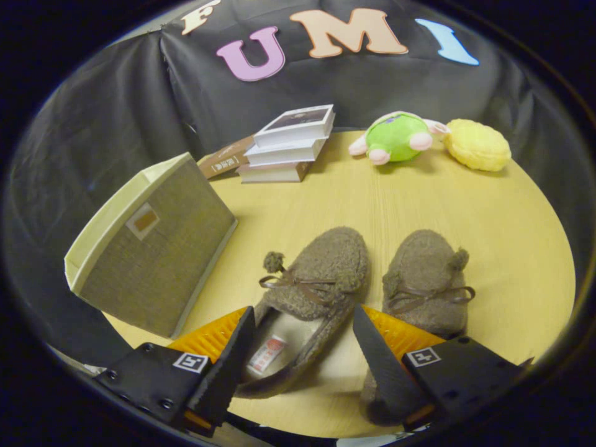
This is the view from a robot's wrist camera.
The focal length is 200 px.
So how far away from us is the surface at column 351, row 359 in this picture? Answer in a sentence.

By my estimate, the surface at column 351, row 359 is 16.1 cm from the camera.

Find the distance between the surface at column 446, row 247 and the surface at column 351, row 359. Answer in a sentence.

The direct distance between the surface at column 446, row 247 and the surface at column 351, row 359 works out to 16.4 cm.

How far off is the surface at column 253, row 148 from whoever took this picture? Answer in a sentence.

The range from the camera to the surface at column 253, row 148 is 45.0 cm.

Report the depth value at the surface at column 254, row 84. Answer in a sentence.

In camera coordinates, the surface at column 254, row 84 has a depth of 66.8 cm.

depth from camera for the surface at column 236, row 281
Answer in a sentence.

The photo places the surface at column 236, row 281 at a depth of 27.9 cm.

